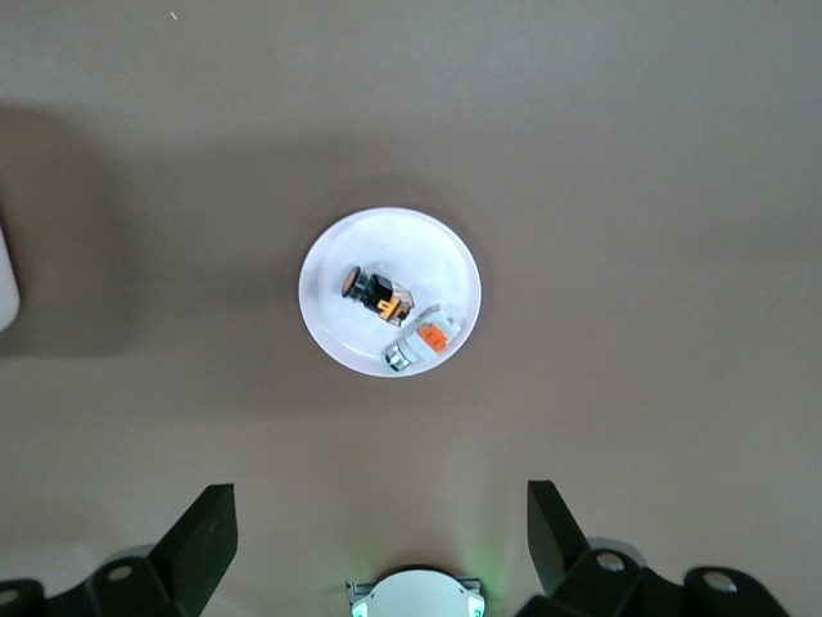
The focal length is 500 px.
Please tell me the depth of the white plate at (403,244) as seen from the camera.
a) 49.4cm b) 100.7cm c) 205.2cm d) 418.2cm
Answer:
a
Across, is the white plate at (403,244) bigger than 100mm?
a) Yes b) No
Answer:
a
